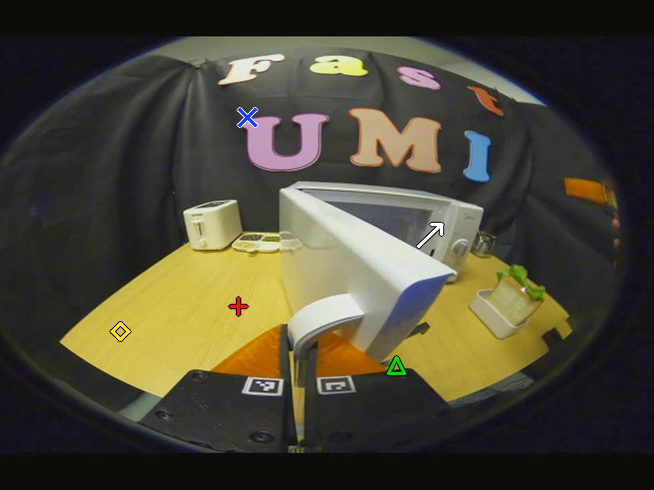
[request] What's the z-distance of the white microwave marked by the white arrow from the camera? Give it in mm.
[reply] 453
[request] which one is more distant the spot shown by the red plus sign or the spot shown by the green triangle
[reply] spot shown by the red plus sign
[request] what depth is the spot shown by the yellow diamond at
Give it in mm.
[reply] 212
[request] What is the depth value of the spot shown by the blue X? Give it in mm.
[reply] 610
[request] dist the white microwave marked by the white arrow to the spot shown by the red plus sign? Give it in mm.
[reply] 476
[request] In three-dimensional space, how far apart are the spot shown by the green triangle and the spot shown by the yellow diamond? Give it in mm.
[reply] 461
